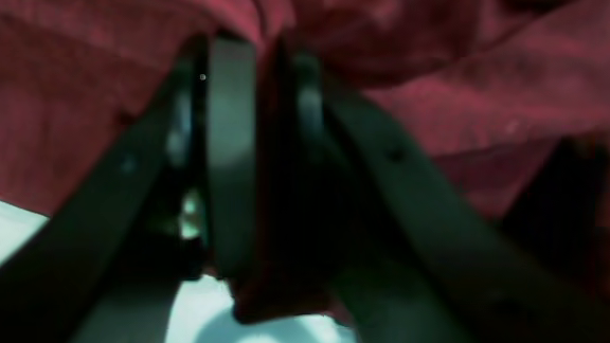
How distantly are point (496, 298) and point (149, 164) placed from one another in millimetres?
48

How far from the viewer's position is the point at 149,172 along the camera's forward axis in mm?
80

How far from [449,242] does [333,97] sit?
3.6 centimetres

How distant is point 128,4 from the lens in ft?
0.41

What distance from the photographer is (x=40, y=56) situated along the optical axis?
0.14m

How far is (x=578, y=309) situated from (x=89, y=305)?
49mm

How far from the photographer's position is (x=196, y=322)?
0.18m

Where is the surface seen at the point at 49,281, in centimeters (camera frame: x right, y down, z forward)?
(-2.7, 1.2, 6.2)

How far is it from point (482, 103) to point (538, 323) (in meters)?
0.07

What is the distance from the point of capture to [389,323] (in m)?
0.08

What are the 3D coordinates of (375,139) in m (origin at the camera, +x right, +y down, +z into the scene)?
(0.010, -0.005, 0.087)

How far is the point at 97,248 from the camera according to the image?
6.7cm

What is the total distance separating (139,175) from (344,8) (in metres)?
0.07

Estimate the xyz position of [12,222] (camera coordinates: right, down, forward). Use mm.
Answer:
(-92, 16, 178)

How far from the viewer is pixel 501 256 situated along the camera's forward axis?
0.222ft

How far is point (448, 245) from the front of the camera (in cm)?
6.9

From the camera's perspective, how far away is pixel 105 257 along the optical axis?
66 millimetres
